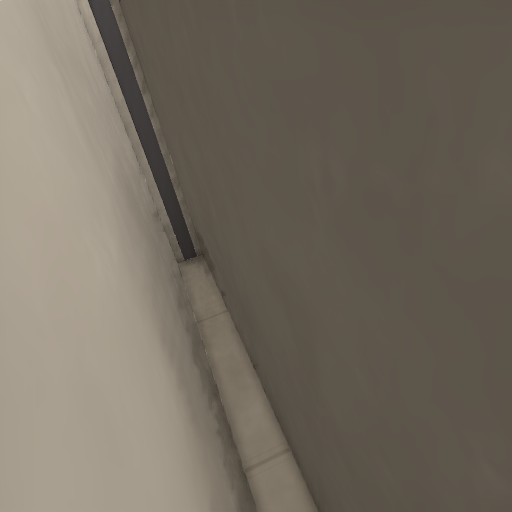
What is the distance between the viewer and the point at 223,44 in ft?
1.25

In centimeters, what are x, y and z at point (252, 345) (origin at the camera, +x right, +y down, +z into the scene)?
(-1.3, 32.3, 128.3)

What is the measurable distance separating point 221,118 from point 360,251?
0.35m

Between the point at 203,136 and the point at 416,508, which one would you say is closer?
the point at 416,508

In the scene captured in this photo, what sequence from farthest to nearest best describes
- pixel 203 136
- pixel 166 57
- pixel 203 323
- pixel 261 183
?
pixel 203 323 → pixel 166 57 → pixel 203 136 → pixel 261 183

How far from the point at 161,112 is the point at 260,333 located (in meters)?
1.09

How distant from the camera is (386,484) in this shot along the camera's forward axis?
375 millimetres

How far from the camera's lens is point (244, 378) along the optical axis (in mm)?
1531

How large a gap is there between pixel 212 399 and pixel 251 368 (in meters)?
0.59

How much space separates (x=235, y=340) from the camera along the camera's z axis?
5.633 feet

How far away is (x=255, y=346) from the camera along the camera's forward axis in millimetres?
1192

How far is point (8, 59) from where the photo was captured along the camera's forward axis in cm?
24.1

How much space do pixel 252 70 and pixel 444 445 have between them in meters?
0.33

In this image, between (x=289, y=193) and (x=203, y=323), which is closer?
(x=289, y=193)

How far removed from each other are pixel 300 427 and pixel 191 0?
0.85m

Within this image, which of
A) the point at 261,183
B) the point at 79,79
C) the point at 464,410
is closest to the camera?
the point at 464,410

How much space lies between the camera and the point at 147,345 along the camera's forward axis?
357mm

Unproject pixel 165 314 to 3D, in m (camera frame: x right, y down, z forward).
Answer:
(-0.156, 0.101, 0.612)

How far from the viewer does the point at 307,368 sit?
54.5 cm

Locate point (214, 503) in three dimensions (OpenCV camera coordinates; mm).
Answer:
(-48, 285, 410)

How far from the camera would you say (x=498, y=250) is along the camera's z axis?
14.0 cm

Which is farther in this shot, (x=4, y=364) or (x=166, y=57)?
(x=166, y=57)

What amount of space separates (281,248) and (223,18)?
25.3 centimetres
